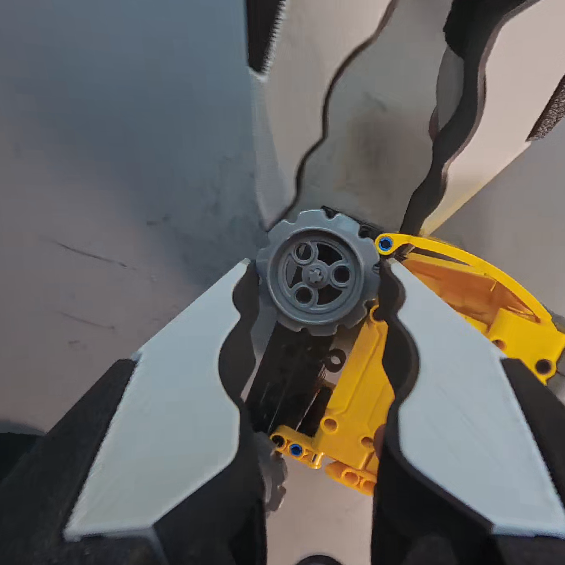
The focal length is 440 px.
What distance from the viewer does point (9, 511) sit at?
0.07 m

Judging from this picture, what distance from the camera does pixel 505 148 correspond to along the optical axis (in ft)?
0.43

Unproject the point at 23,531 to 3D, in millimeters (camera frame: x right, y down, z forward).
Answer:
(-36, 35, 63)

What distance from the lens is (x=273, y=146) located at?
0.14 meters

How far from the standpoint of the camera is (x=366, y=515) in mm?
293

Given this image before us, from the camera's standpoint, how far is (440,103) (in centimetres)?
16.7

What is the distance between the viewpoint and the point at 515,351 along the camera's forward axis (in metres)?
0.14

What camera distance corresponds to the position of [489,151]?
133 millimetres

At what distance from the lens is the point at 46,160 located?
21.3cm

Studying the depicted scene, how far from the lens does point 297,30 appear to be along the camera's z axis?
111mm
